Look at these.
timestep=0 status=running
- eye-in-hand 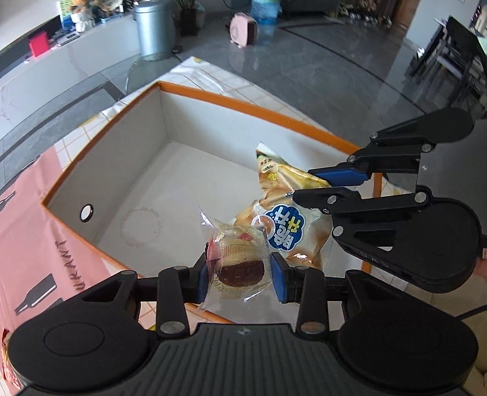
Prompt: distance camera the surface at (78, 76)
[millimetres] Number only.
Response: 1092

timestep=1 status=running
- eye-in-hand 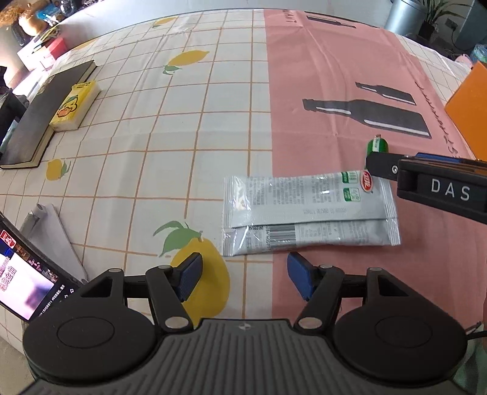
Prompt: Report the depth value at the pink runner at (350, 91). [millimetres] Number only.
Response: 225

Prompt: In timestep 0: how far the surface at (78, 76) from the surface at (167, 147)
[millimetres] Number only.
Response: 1373

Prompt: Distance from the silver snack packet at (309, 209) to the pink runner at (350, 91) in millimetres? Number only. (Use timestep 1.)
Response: 174

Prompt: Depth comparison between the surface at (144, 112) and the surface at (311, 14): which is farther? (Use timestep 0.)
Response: surface at (311, 14)

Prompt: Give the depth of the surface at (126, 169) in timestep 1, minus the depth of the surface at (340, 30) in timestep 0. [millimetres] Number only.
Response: -1889

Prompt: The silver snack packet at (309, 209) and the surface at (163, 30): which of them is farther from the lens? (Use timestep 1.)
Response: surface at (163, 30)

